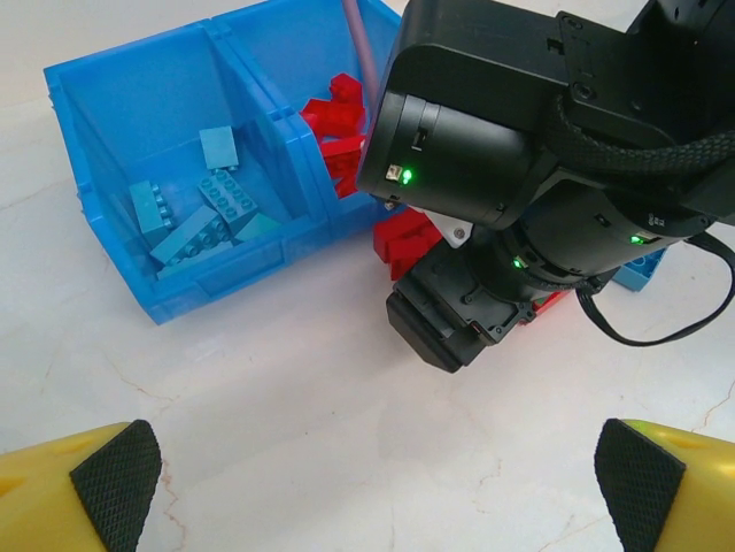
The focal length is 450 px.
depth reading for the spot at column 637, row 199 ... 147 mm
the spot at column 176, row 444 vs the spot at column 628, row 158 farther ... the spot at column 176, row 444
farther one between the spot at column 24, row 365 and the spot at column 489, row 175 ... the spot at column 24, row 365
3D distance between the spot at column 489, row 175 and the spot at column 24, row 365 ... 390 mm
the spot at column 176, row 444–the spot at column 176, row 388 distance ... 42 mm
more remote of the spot at column 176, row 388 and the spot at column 210, row 147 ... the spot at column 210, row 147
the spot at column 637, row 199 to the spot at column 628, row 158 straight line ... 27 mm
